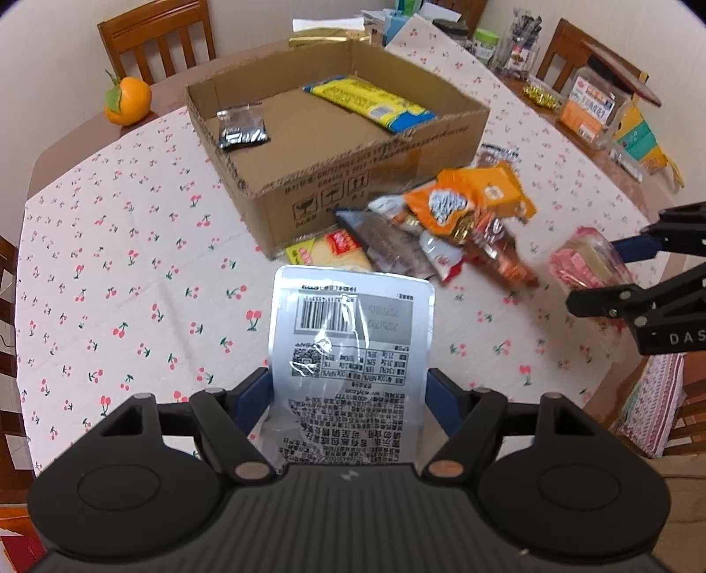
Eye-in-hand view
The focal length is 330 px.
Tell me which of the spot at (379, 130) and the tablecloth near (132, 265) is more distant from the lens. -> the spot at (379, 130)
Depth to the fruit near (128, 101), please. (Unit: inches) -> 13 in
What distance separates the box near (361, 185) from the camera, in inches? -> 10 in
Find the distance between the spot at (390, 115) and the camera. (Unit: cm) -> 32 cm
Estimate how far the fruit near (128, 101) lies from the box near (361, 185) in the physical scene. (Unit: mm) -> 395 mm
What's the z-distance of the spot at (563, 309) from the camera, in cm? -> 26 cm
